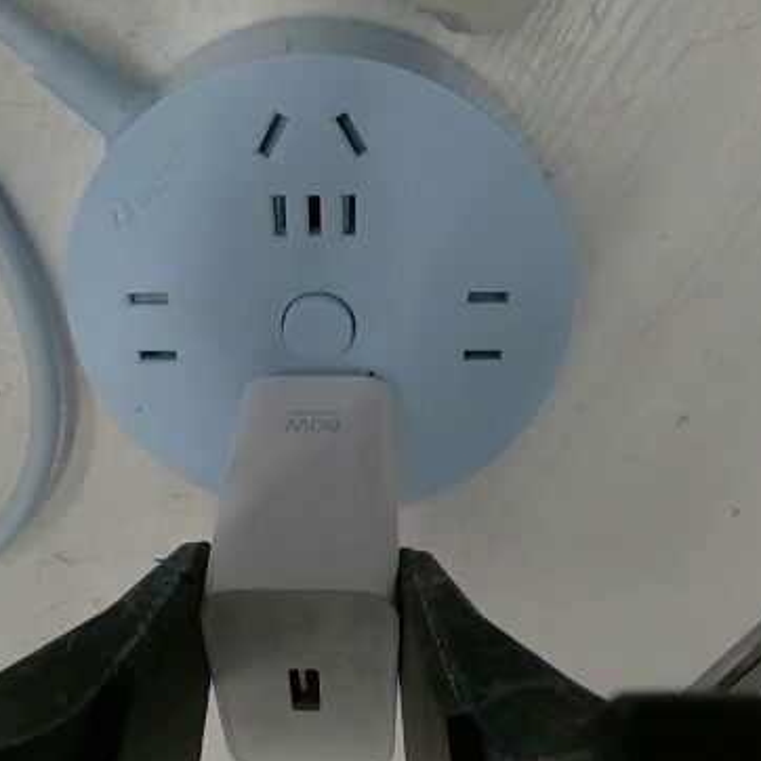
Determine the bigger item in real life: the round blue socket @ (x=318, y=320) or the white adapter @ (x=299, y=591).
The white adapter.
With respect to the round blue socket, does the white adapter appear down or up in the frame?
Down.
